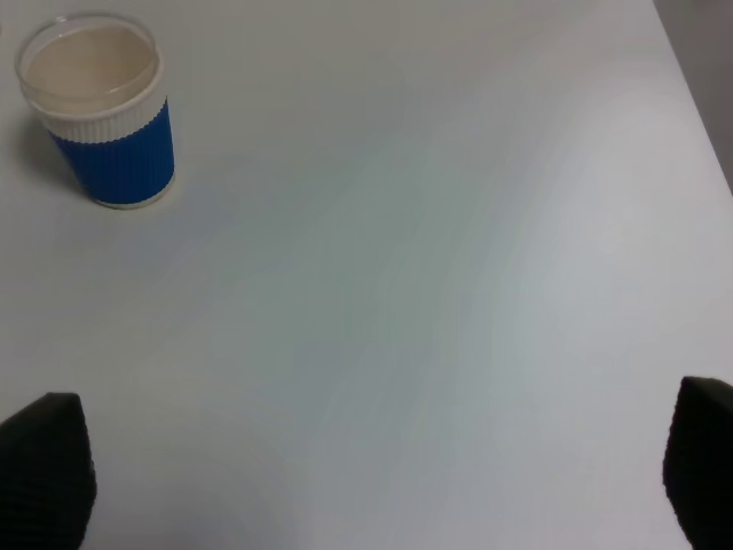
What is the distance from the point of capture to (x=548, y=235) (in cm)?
43.7

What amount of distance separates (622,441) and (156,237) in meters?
0.288

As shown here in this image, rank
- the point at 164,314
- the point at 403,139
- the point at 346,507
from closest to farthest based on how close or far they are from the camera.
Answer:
the point at 346,507 → the point at 164,314 → the point at 403,139

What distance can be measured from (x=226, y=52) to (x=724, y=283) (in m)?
0.382

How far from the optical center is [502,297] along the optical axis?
0.407 metres

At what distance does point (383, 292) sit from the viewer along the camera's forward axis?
40.5 cm

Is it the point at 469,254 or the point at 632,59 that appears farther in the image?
the point at 632,59

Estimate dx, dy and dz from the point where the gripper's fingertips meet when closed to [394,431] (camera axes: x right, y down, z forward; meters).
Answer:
(0.011, 0.047, 0.234)

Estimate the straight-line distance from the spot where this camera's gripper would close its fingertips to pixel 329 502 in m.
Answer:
0.226

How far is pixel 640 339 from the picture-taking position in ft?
1.292

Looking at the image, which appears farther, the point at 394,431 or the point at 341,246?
the point at 341,246

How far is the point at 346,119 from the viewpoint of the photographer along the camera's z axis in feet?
1.613

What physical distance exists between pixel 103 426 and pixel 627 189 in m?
0.353

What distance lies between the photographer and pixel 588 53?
55.0 centimetres

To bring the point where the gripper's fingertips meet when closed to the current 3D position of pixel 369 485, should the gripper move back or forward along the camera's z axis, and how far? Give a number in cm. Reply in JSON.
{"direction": "forward", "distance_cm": 21.7}

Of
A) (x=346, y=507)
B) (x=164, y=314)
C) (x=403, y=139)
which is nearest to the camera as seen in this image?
(x=346, y=507)

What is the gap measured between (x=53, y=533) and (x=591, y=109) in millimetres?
486

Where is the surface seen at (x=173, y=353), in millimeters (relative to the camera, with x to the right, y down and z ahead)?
(-103, 40, 375)

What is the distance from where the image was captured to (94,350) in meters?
0.375

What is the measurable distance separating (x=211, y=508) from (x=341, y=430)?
7.3 cm

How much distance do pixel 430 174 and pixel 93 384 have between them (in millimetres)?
246

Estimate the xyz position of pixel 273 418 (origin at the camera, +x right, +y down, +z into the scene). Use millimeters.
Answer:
(-47, 72, 355)

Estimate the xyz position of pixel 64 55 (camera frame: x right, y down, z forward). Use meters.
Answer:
(-0.163, -0.122, 0.379)

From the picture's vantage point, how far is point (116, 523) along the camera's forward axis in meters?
0.322

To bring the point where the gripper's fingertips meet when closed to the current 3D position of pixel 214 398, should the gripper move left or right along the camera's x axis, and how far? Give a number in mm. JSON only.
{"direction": "left", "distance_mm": 82}

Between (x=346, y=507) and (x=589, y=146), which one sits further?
(x=589, y=146)

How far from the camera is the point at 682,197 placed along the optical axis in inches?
18.15
